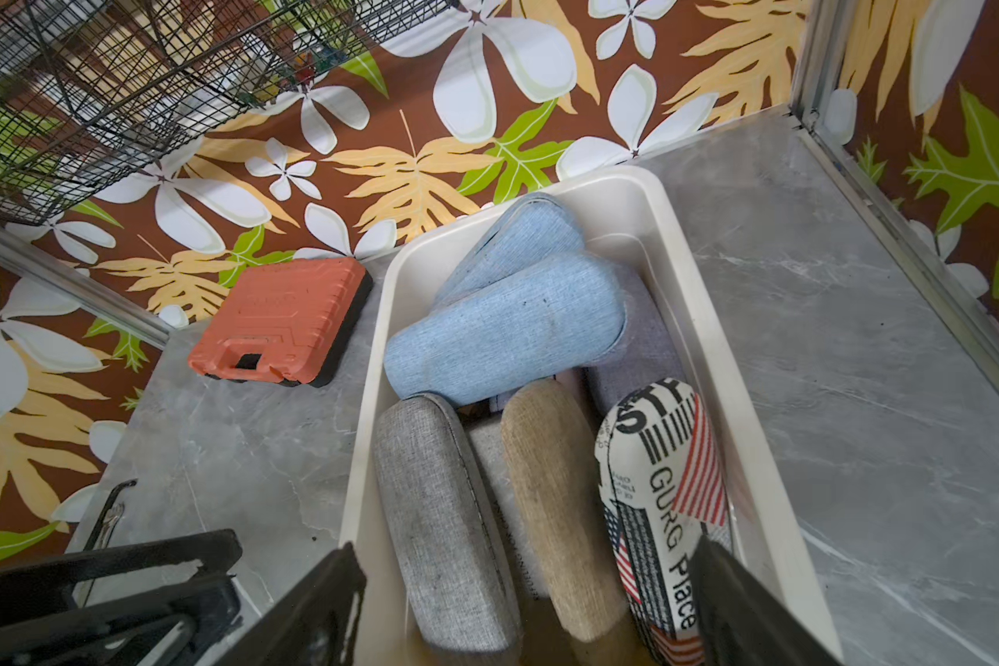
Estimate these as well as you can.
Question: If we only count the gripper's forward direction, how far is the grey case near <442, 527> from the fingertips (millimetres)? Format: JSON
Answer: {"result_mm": 92}

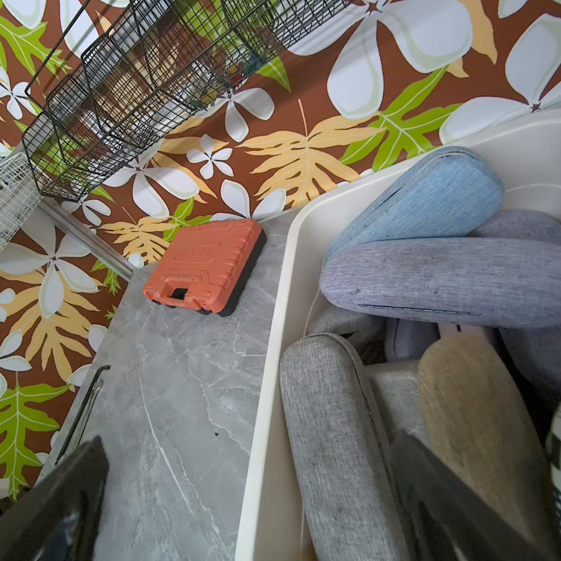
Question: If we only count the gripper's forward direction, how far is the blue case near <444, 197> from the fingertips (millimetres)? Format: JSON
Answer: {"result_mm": 167}

